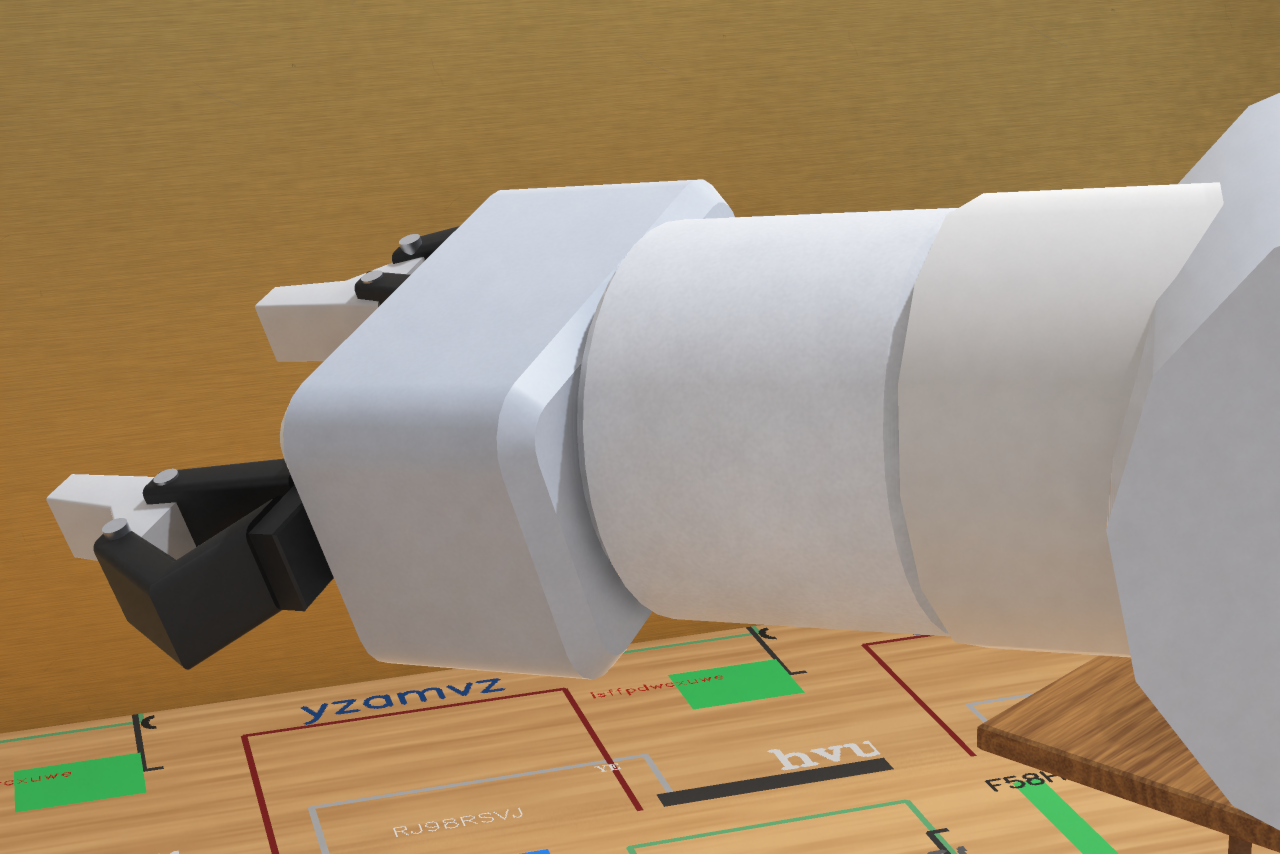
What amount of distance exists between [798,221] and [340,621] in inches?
21.54

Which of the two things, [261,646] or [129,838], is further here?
[261,646]

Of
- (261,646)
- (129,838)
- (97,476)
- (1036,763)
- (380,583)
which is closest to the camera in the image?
(380,583)

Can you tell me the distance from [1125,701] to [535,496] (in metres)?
0.313

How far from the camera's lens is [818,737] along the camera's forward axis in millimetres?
812

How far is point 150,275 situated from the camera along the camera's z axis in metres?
0.800

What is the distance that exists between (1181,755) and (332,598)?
0.391 m

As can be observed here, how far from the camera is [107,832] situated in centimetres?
75.6

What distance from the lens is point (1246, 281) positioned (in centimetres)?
25.6

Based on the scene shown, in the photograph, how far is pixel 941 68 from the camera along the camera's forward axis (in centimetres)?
86.5

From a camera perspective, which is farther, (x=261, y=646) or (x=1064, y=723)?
(x=261, y=646)

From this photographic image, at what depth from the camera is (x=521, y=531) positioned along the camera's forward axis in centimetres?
33.7

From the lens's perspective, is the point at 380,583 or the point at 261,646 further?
the point at 261,646

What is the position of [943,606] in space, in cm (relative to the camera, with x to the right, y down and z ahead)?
(4.5, 2.7, 32.1)

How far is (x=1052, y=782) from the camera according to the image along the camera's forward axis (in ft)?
2.533

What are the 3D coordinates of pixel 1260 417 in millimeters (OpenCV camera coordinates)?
(75, -1, 261)

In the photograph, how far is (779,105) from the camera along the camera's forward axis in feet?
2.790

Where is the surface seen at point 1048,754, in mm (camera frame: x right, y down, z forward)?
(109, 87, 577)

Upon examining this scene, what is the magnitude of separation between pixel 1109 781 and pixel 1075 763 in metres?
0.011

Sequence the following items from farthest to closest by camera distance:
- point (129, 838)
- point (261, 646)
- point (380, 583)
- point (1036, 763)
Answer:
1. point (261, 646)
2. point (129, 838)
3. point (1036, 763)
4. point (380, 583)

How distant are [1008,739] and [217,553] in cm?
29.1

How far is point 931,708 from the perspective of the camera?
83.3cm
